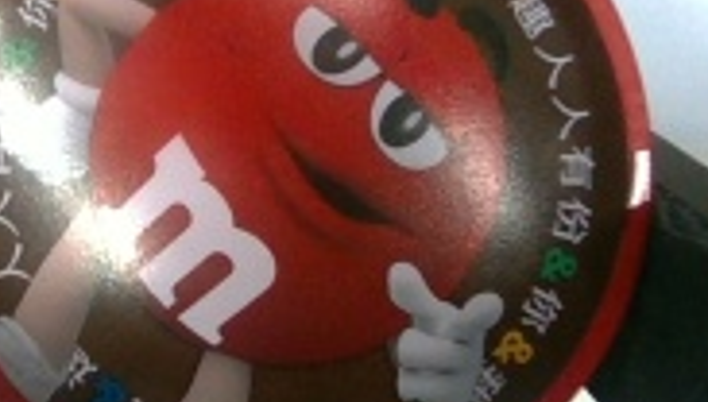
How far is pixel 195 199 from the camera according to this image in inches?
3.08

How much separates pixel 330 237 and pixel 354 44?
1.8 cm

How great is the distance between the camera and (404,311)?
0.274 ft

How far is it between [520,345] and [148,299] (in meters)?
0.035

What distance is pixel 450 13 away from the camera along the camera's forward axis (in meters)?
0.080

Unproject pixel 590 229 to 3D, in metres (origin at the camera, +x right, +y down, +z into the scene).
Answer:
(0.021, 0.002, 0.085)

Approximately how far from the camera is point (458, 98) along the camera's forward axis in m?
0.081

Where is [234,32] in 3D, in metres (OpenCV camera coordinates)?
(-0.011, -0.015, 0.076)

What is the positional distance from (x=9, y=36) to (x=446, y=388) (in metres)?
0.052

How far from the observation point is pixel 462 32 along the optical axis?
80 millimetres

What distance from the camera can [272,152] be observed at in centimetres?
7.9

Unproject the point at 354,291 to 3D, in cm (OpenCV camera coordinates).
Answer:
(0.0, 0.8, 8.2)

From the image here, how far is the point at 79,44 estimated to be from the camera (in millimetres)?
74

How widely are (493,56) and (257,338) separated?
34mm

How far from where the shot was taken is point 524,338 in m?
0.085

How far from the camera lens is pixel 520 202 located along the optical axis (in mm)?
84

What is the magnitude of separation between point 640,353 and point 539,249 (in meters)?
0.014
